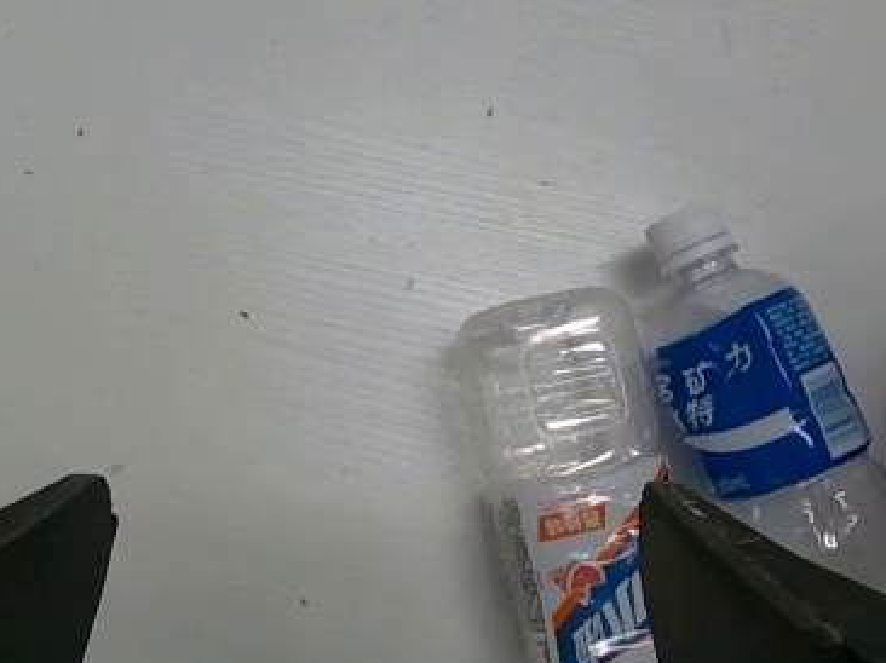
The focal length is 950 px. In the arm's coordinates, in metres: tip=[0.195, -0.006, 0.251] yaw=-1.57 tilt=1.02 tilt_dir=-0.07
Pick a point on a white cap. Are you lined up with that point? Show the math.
White cap: at (693, 231)
Where the gripper would land if it went straight down: (327, 512)
Offset right in the image ~ 0.141 m
Offset up in the image ~ 0.111 m
Image right, in the arm's axes = (cos(yaw), sin(yaw)) = (cos(-1.57), sin(-1.57)) = (0.001, -1.000)
Image up, in the arm's axes = (-sin(yaw), cos(yaw)) = (1.000, 0.001)
Move = offset right * image right + offset up * image up = 0.141 * (0.001, -1.000) + 0.111 * (1.000, 0.001) = (0.111, -0.141) m
New position = tip + move = (0.195, -0.006) + (0.111, -0.141) = (0.306, -0.147) m
Distance to move = sqrt(0.111**2 + (-0.141)**2) = 0.179 m
Lined up (within 0.02 m)? 0.179 >= 0.02, so no
